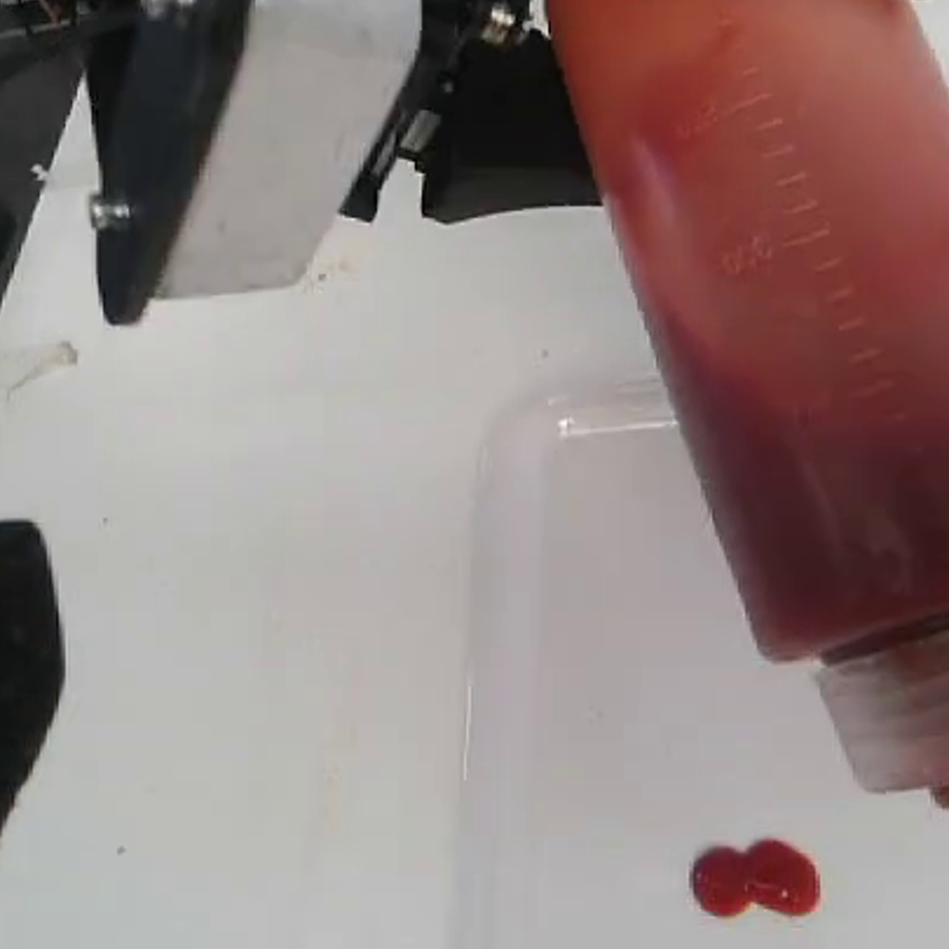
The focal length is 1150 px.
Along the approach axis only, how far from the fingertips to the white tray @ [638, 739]? No need to be exact.

Around 6 inches forward.

Compute the lateral displacement of the bottle @ [882, 397] from the center of the fingertips. No need to be exact.

2 inches to the right, approximately.

alignment move for the white tray? No need to be exact.

Jog 1 inch to the right and 6 inches down.

